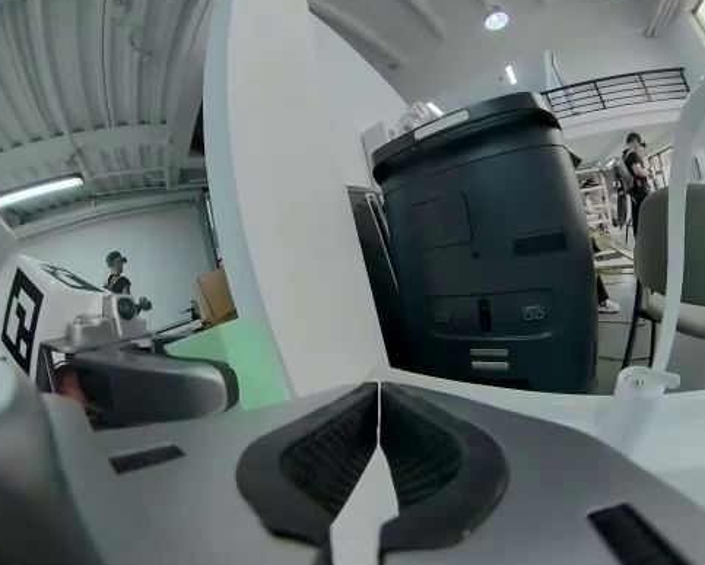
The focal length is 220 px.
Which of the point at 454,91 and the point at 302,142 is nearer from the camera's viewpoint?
the point at 302,142

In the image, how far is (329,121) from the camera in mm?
428

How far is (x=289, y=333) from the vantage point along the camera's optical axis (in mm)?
359

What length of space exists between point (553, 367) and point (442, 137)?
60.1 cm

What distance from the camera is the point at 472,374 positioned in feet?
1.734

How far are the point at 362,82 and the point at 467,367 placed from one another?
2.788m

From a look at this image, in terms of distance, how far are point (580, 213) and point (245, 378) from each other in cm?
60.8

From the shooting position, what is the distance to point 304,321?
0.379 m

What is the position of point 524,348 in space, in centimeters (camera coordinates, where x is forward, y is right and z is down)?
(42.5, 40.7, 16.4)

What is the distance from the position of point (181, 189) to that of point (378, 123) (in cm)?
289.8

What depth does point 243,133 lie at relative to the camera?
0.306m

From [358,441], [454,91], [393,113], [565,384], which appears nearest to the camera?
[358,441]

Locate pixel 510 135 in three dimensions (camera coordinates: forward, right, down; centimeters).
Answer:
(33.9, 32.7, -31.4)

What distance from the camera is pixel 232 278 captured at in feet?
1.423

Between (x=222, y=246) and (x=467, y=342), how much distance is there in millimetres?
626

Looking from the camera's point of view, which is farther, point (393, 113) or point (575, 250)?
point (393, 113)

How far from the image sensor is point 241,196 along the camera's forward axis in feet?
1.025

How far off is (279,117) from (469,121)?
37.1cm

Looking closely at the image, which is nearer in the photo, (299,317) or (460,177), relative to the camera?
(299,317)

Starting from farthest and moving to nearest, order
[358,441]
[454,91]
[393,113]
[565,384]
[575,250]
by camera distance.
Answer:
[454,91] > [393,113] > [565,384] > [575,250] > [358,441]

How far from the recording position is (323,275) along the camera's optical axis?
1.342 feet

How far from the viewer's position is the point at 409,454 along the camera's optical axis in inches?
3.21

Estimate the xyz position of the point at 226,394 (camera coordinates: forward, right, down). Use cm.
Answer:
(8.8, -5.7, 5.0)
